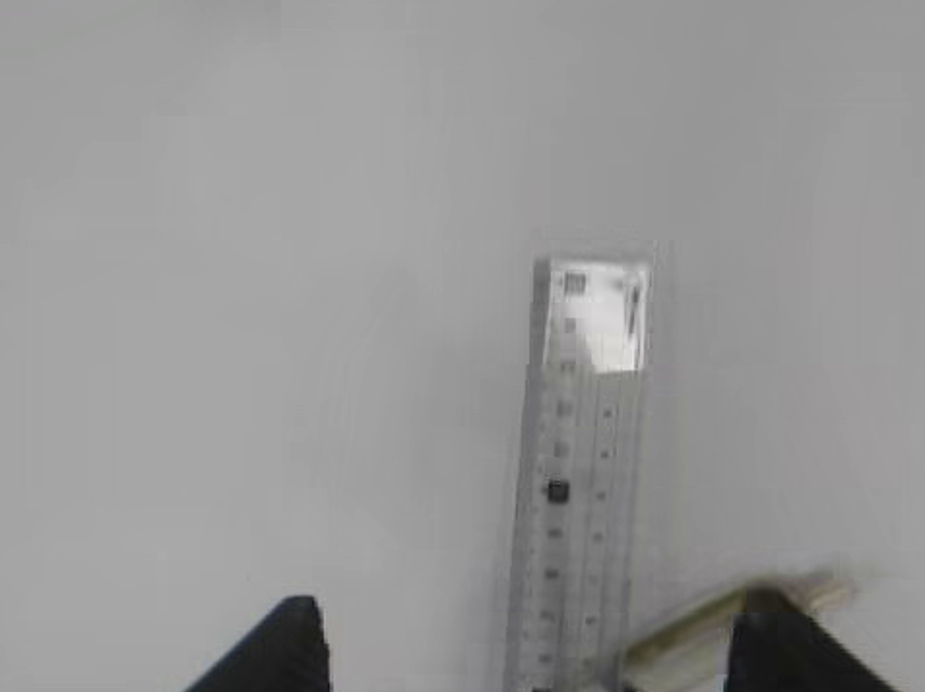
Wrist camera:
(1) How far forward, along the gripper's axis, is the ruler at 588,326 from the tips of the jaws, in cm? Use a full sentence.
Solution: Measured along the approach axis, the fingertips are short of the ruler by 12.3 centimetres.
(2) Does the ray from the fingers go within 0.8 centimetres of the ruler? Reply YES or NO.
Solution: NO
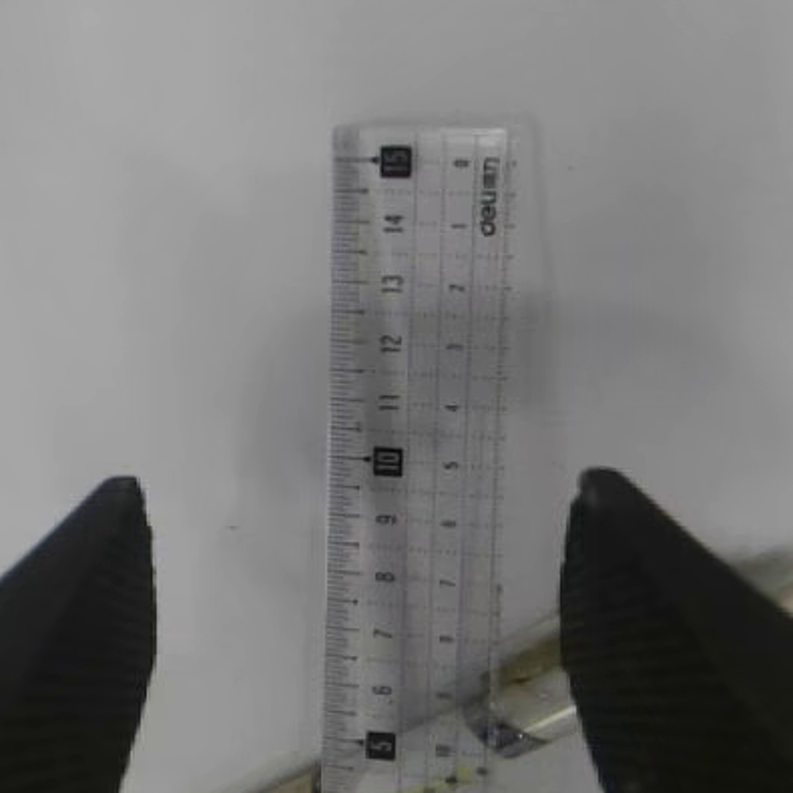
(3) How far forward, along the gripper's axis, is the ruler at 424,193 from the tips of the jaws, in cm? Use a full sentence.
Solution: Measured along the approach axis, the fingertips are short of the ruler by 5.2 centimetres.
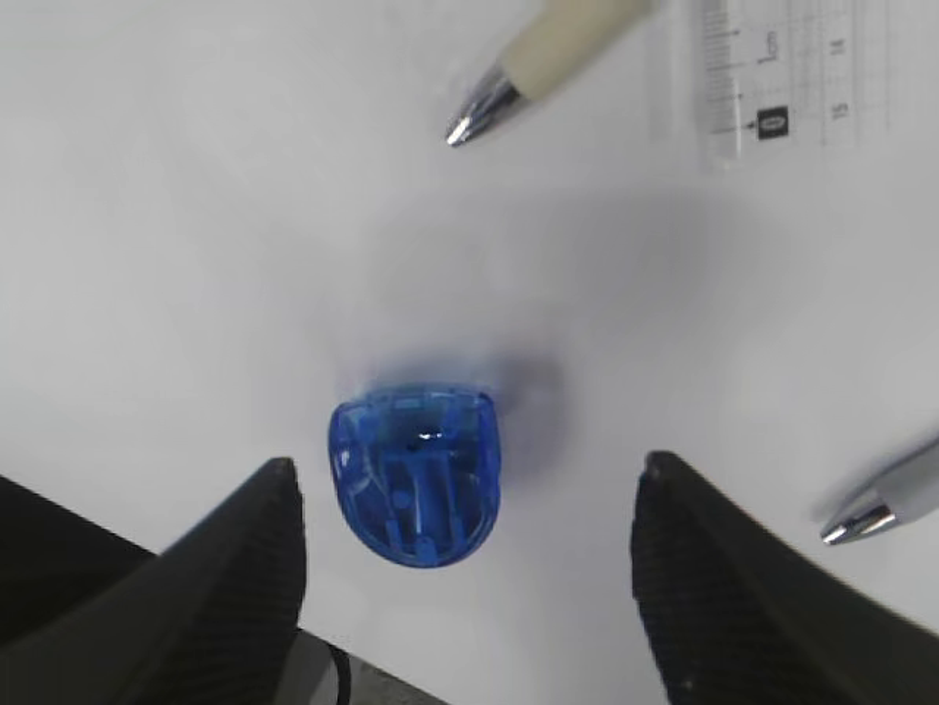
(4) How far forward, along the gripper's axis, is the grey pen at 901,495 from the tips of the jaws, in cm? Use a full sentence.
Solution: Measured along the approach axis, the fingertips are short of the grey pen at 901,495 by 2.9 centimetres.
